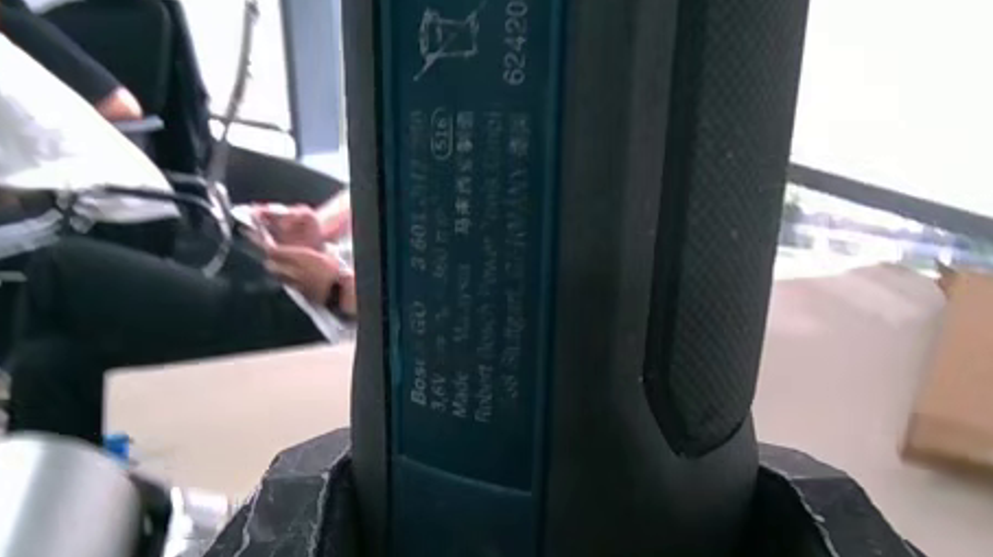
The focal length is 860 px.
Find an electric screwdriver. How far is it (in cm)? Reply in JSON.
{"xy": [574, 16], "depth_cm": 5.6}
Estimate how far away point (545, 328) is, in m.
0.061
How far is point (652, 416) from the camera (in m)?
0.064
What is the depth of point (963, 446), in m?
0.546
